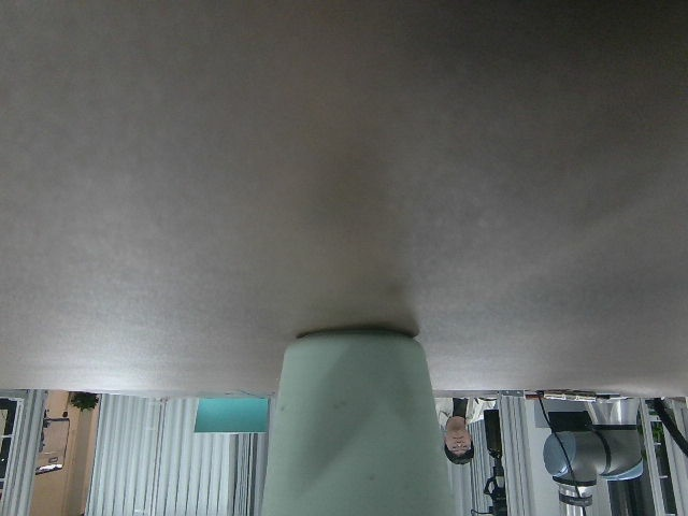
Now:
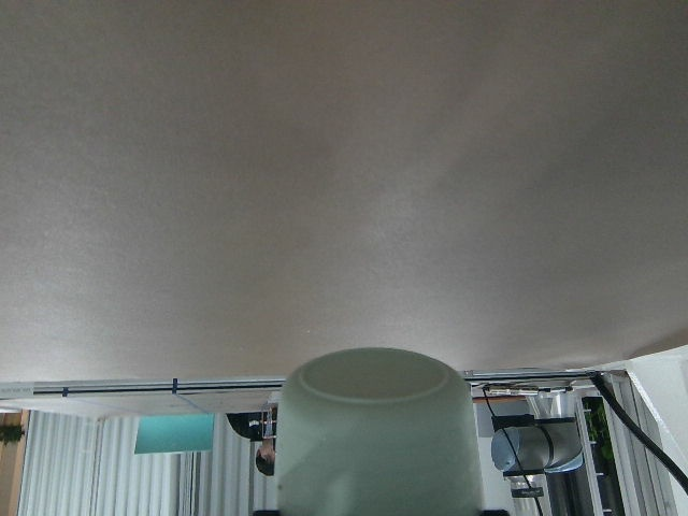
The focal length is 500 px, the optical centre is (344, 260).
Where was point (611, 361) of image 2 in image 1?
[673, 388]
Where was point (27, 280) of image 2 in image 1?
[63, 346]
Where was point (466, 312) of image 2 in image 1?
[504, 362]
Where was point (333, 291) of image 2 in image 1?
hidden
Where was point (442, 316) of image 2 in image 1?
[480, 364]
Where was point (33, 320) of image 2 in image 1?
[79, 363]
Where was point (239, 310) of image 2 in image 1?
[270, 360]
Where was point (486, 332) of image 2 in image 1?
[530, 371]
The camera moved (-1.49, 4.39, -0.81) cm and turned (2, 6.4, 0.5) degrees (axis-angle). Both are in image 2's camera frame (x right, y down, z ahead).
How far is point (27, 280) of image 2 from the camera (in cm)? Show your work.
Same point in image 1: (63, 346)
Lens distortion: small
Without the rotation = (63, 346) rotated by (-2, -6.4, -0.5) degrees = (-17, 374)
Shift in y = 374 - 280 = 94 px
Pixels from centre = 374 - 260 = 114 px
Depth = (focal length * move down - pixels from centre * move ahead) / shift = (500 * 4.39 - 114 * (-0.81)) / 94 = (2195 - (-92.34)) / 94 = 2287.34 / 94 = 24.3 cm
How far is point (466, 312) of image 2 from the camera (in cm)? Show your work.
Same point in image 1: (504, 362)
Lens distortion: small
Without the rotation = (504, 362) rotated by (-2, -6.4, -0.5) degrees = (446, 376)
Shift in y = 376 - 312 = 64 px
Pixels from centre = 376 - 260 = 116 px
Depth = (focal length * move down - pixels from centre * move ahead) / shift = (500 * 4.39 - 116 * (-0.81)) / 64 = (2195 - (-93.96)) / 64 = 2288.96 / 64 = 35.8 cm
